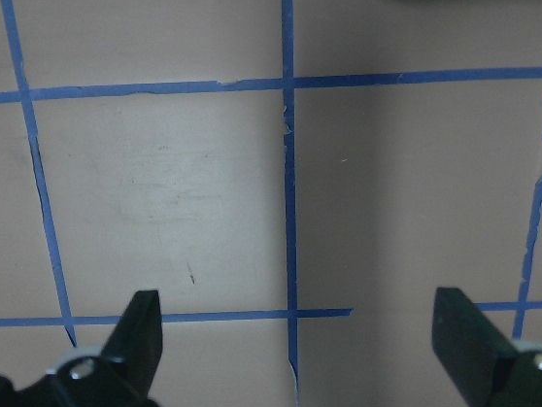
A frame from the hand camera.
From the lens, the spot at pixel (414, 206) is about 444 mm away.
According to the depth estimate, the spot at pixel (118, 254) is 456 mm from the camera.
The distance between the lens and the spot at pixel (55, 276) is 464 mm.
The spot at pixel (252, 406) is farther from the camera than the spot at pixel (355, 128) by 102 mm.
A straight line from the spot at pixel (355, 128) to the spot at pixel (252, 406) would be 331 mm long.
